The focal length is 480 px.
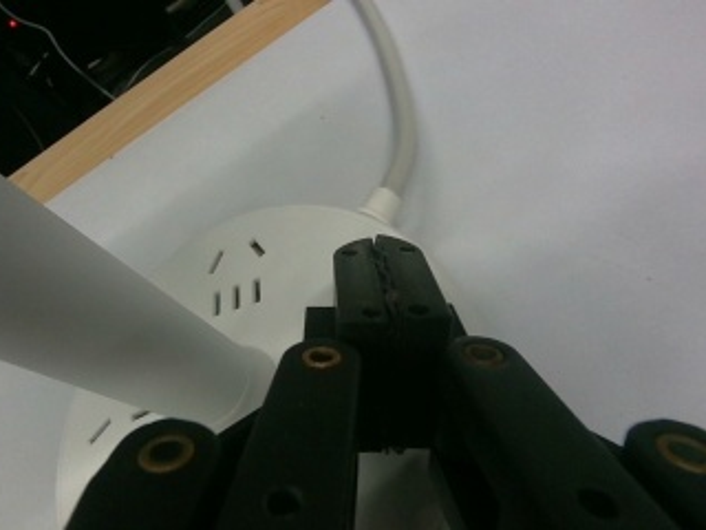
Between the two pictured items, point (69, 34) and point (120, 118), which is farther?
point (69, 34)

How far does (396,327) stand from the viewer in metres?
0.08

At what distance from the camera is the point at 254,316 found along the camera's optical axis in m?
0.12

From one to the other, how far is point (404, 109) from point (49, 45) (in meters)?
1.65

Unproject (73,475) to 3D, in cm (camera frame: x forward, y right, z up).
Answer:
(11.0, -6.7, -5.0)

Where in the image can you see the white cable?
[402,122]

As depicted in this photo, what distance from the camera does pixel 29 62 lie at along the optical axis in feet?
4.35

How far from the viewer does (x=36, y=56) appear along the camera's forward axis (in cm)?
137.3

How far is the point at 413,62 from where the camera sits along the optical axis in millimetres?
198

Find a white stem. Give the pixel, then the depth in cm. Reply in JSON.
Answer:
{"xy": [3, 290], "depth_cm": 6.0}

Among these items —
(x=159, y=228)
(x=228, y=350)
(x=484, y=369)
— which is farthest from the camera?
(x=159, y=228)

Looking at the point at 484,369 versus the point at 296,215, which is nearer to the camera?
the point at 484,369

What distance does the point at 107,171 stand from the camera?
0.801ft

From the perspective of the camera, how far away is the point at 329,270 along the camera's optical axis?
4.68 inches

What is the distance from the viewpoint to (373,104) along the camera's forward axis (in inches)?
7.60

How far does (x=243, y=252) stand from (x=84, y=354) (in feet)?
0.22

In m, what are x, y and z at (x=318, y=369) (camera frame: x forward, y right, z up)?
(0.067, -0.005, -0.015)

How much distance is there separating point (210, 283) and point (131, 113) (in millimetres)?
213

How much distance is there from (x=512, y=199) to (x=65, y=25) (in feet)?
5.50
